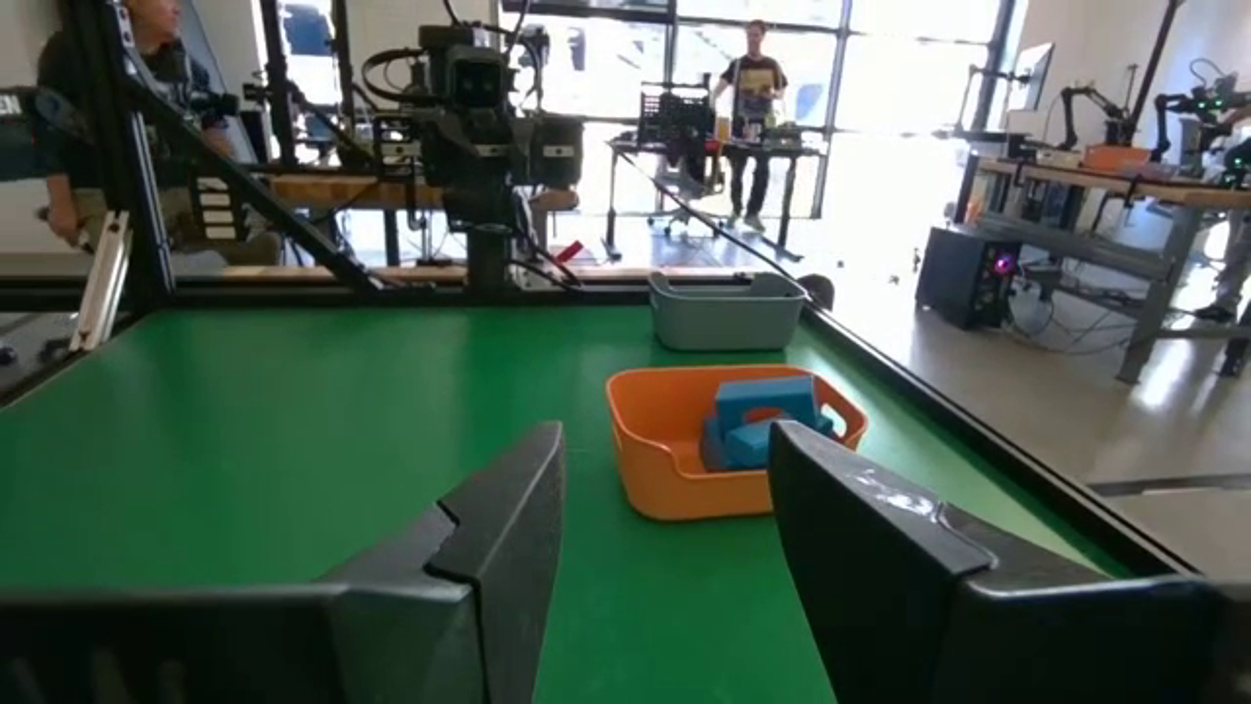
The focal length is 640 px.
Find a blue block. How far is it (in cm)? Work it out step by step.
Location: (788, 394)
Edge pixels: (716, 410), (813, 400)
Apparent span = sqrt((813 - 716)^2 + (410 - 400)^2) = 98 px
Actual span: about 5.9 cm
Depth = focal length * actual span / apparent span = 640 * 5.9 / 98 = 38.5 cm
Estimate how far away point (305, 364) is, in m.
0.560
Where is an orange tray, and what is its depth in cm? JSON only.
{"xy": [661, 399], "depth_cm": 44.0}
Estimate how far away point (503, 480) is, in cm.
8.2
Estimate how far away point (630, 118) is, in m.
4.112
